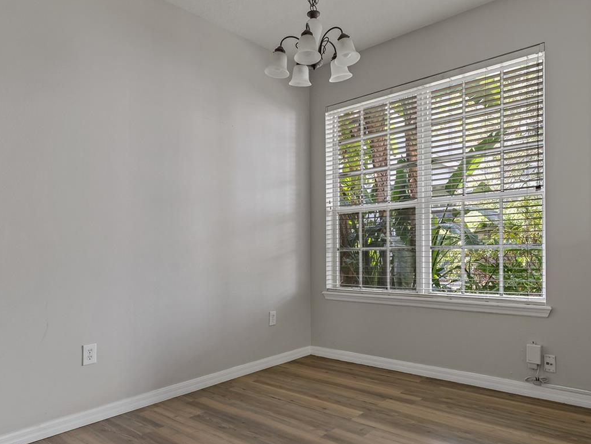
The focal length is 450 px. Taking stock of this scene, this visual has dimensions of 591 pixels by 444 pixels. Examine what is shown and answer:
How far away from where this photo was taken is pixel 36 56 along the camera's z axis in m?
2.45

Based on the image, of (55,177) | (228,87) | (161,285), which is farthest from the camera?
(228,87)

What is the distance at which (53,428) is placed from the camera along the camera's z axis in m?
2.35

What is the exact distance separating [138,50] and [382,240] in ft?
7.53

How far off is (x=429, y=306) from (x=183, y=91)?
7.86ft

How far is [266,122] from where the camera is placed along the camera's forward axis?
12.6ft

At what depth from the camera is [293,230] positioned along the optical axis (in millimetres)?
4049

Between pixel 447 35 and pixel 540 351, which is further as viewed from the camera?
pixel 447 35

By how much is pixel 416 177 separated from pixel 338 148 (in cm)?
86

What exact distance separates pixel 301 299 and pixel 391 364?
1.00 meters

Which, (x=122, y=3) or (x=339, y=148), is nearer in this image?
(x=122, y=3)

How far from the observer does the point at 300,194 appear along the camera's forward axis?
4139 mm

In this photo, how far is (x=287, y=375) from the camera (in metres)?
3.47

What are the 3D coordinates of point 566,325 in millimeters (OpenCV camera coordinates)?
(1696, 654, 2788)

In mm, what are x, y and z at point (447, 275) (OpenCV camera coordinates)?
(1140, 404, 3357)

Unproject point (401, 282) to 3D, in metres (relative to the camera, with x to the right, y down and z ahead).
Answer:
(0.86, 0.49, 3.61)

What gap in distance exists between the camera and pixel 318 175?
4.19 metres

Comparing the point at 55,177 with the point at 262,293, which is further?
the point at 262,293

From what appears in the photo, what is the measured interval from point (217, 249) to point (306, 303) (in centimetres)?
120

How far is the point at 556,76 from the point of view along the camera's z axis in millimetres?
2898

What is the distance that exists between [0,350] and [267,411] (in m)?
1.49

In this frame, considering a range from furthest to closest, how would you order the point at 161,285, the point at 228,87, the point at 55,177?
the point at 228,87 → the point at 161,285 → the point at 55,177

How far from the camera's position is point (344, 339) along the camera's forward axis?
3927mm
